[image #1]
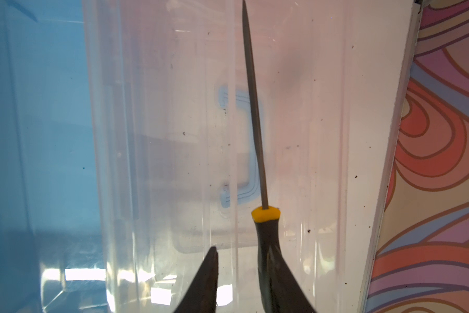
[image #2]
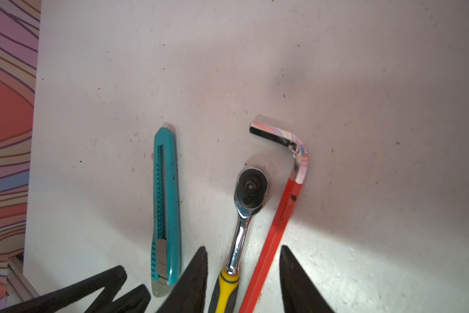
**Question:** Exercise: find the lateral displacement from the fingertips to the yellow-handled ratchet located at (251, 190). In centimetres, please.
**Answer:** right: 1.0

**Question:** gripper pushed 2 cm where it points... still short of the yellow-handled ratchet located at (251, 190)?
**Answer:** yes

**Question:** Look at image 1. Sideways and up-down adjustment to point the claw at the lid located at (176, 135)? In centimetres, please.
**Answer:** left: 7.3, then up: 1.5

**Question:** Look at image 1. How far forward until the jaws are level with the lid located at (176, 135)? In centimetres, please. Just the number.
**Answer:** 13.2

